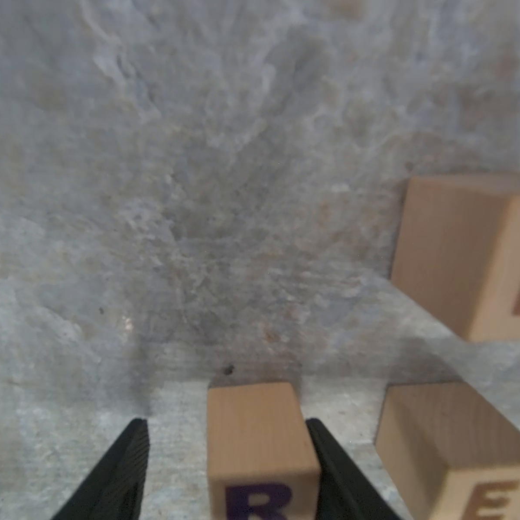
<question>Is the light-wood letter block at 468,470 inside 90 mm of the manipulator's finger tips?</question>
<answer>Yes.</answer>
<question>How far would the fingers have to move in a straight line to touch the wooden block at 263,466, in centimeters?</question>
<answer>Roughly 2.3 cm.</answer>
